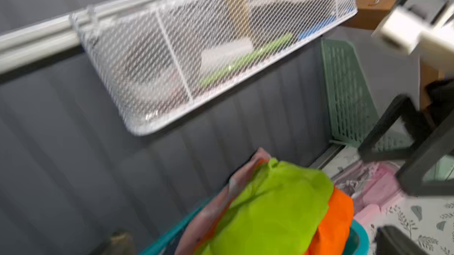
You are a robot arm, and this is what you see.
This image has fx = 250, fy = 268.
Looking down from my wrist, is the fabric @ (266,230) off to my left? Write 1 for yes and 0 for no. 0
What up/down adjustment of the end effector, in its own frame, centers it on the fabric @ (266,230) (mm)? 185 millimeters down
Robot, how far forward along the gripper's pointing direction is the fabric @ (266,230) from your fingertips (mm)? 141 millimeters
